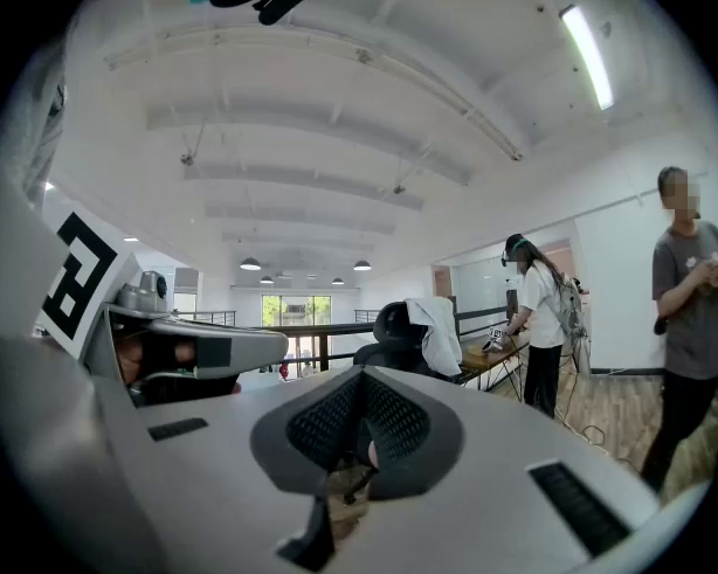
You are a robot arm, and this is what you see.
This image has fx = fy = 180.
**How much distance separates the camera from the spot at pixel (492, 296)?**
Depth: 159.7in.

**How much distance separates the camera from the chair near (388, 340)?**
Depth: 25.1in.

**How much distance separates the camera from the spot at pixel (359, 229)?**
Depth: 199.6in.

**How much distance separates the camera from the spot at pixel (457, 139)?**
Depth: 79.6in.

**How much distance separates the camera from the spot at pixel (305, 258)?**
Depth: 264.9in.

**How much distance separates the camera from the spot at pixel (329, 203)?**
Depth: 164.1in.

